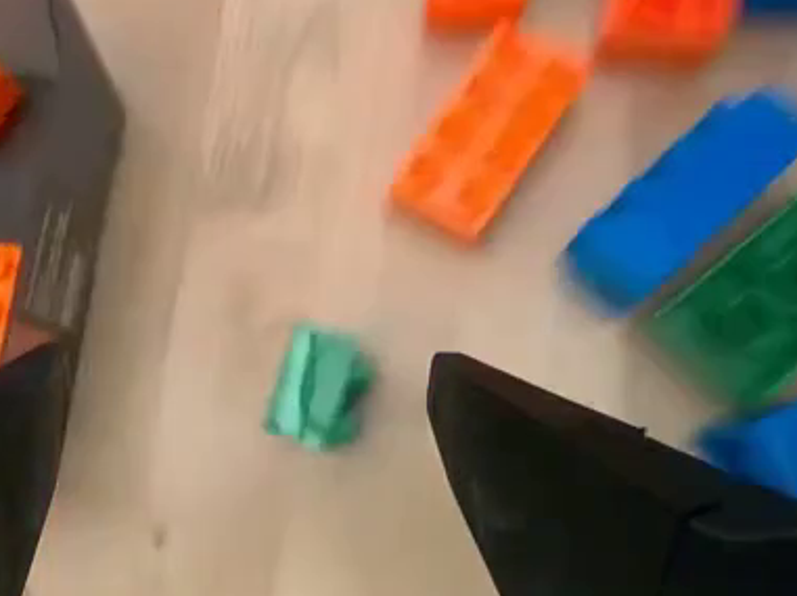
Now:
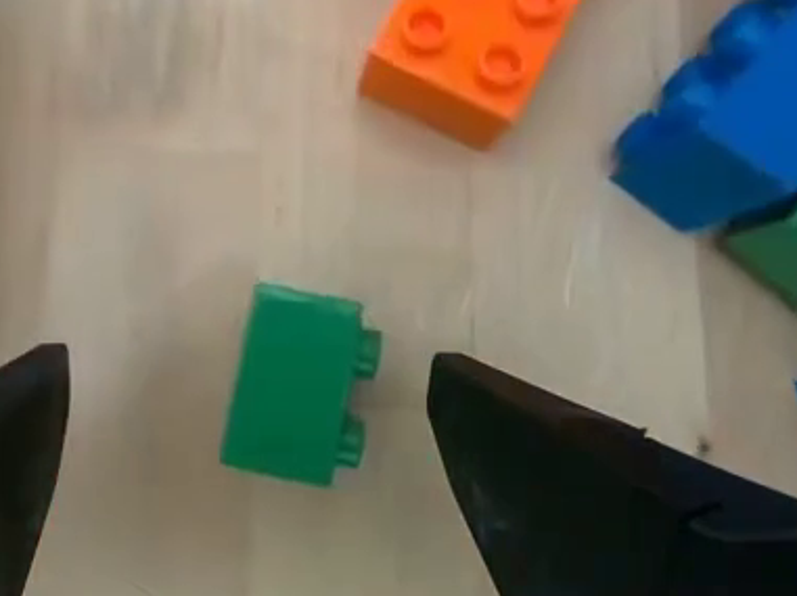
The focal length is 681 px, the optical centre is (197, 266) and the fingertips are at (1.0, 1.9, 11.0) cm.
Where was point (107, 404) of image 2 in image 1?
[203, 395]
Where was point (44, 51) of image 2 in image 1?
[186, 164]
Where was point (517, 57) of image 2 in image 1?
[483, 193]
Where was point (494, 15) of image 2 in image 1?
[470, 165]
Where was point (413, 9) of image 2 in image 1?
[415, 158]
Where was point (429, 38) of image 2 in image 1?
[425, 178]
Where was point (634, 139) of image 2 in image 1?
[572, 250]
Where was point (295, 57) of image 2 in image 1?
[349, 180]
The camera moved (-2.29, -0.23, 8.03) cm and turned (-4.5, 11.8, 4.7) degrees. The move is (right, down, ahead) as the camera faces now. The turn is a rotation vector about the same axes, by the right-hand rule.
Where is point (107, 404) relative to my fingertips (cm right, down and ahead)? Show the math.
In image 1: (203, 395)
Lens distortion: small
Without the rotation = (203, 395) rotated by (4.5, -11.8, -4.7) degrees = (70, 347)
Parallax in y = 347 - 404 = -57 px
Pixels from centre = 347 - 266 = 81 px
Depth = (focal length * move down - pixels from centre * move ahead) / parallax = (681 * (-0.23) - 81 * 8.03) / (-57) = (-156.63 - 650.43) / (-57) = -807.06 / (-57) = 14.2 cm
Right of the camera = (x - centre x) * depth / focal length = (107 - 197) * 14.2 / 681 = -1.9 cm
Down from the camera = (y - centre y) * depth / focal length = (404 - 266) * 14.2 / 681 = 2.9 cm
From the fingertips = (right, down, depth) - fingertips = (-1.9, 2.9, 14.2) - (1.0, 1.9, 11.0) = (-2.9, 1.0, 3.2) cm
Between the fingers? no
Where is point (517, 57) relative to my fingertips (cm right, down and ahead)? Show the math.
In image 1: (483, 193)
Lens distortion: small
Without the rotation = (483, 193) rotated by (4.5, -11.8, -4.7) degrees = (323, 128)
Parallax in x = 323 - 517 = -194 px
Pixels from centre = 323 - 197 = 126 px
Depth = (focal length * move right - pixels from centre * move ahead) / parallax = (681 * (-2.29) - 126 * 8.03) / (-194) = (-1559.49 - 1011.78) / (-194) = -2571.27 / (-194) = 13.3 cm
Right of the camera = (x - centre x) * depth / focal length = (517 - 197) * 13.3 / 681 = 6.2 cm
Down from the camera = (y - centre y) * depth / focal length = (57 - 266) * 13.3 / 681 = -4.1 cm
From the fingertips = (right, down, depth) - fingertips = (6.2, -4.1, 13.3) - (1.0, 1.9, 11.0) = (5.2, -6.0, 2.3) cm
Between the fingers? no
